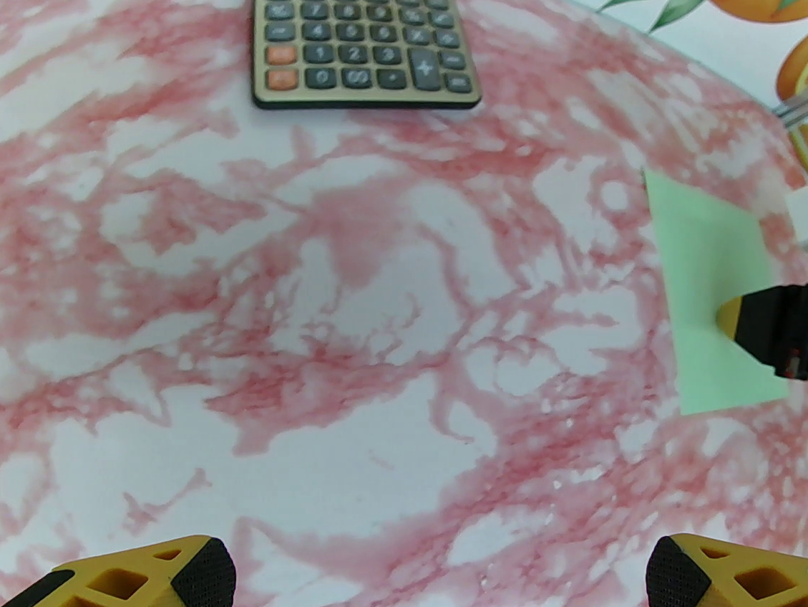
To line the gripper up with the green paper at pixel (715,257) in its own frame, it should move 26.2 cm right and 2.6 cm down.
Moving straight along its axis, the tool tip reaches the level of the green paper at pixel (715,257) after 28.4 cm.
